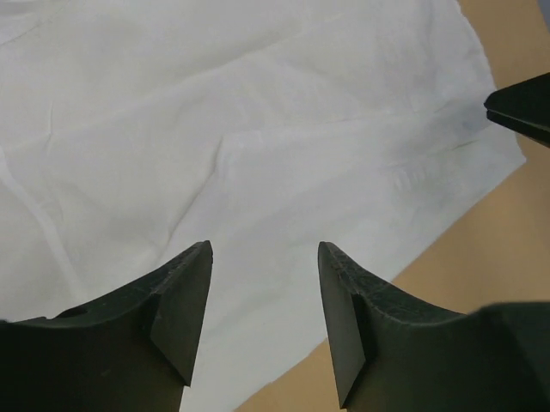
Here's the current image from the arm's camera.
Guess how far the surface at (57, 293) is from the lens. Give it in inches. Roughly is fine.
The depth is 10 inches.
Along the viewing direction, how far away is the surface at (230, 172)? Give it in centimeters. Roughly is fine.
I'd estimate 29 centimeters.
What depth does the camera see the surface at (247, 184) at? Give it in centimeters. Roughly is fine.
Around 30 centimeters.
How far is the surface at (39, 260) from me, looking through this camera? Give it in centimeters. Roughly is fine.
Roughly 24 centimeters.
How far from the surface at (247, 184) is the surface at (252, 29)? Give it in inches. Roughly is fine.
They're about 6 inches apart.
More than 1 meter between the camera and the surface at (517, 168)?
no
